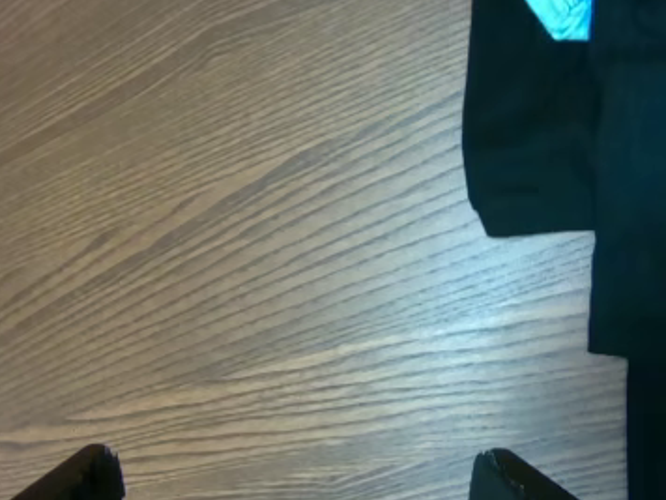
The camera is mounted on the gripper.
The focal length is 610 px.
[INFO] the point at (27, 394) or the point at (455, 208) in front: the point at (455, 208)
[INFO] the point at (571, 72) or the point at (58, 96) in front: the point at (571, 72)
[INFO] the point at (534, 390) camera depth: 32.3cm
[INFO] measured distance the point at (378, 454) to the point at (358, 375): 4.6cm
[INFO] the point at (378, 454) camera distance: 35.1cm
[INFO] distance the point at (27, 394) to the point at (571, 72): 42.6cm
